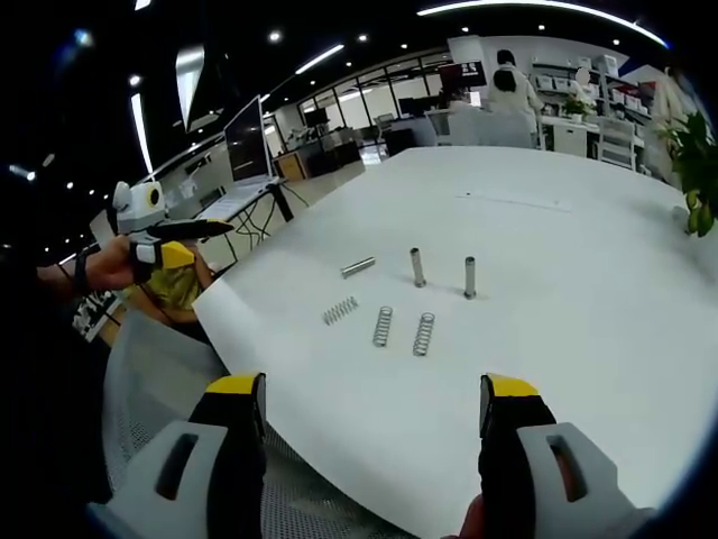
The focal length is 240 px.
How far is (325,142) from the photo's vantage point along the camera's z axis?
453.8 cm

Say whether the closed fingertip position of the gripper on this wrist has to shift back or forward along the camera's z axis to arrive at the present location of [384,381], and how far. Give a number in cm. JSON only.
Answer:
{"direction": "forward", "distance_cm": 10.8}

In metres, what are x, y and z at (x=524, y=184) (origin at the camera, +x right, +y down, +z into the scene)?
(0.407, -0.234, 0.496)

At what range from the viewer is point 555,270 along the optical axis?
0.269 metres

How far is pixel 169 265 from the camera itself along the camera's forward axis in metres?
0.192

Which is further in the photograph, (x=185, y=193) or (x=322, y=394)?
(x=185, y=193)

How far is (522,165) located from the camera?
2.006 feet

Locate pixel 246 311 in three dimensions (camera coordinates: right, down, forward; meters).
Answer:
(-0.229, 0.070, 0.399)

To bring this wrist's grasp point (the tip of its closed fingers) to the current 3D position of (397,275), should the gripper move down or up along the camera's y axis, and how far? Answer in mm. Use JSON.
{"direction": "up", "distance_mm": 59}

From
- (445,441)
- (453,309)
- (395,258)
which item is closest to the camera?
(445,441)

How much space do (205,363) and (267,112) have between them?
6.311 m

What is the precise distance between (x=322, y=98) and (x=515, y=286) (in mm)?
6408

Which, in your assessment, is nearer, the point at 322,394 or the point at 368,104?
the point at 322,394

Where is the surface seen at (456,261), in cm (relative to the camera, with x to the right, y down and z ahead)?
(13.4, -2.0, 34.9)

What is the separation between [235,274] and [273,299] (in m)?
0.219

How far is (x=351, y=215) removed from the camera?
59.4 cm

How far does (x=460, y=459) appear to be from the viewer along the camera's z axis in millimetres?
146

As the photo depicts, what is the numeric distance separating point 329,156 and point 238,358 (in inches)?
201.88

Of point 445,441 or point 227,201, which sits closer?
point 445,441

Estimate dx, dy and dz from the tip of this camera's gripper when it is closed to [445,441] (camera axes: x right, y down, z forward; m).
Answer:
(0.064, 0.087, 0.039)

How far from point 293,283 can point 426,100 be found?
5703 mm

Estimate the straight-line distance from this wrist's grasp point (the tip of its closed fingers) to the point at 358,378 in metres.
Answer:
0.130

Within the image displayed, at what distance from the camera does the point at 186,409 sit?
208 mm

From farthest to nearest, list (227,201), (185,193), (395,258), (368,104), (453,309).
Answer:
(368,104)
(185,193)
(227,201)
(395,258)
(453,309)

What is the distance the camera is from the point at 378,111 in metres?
4.793

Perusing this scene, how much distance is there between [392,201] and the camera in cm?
59.6

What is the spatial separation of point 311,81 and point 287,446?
662.8 centimetres
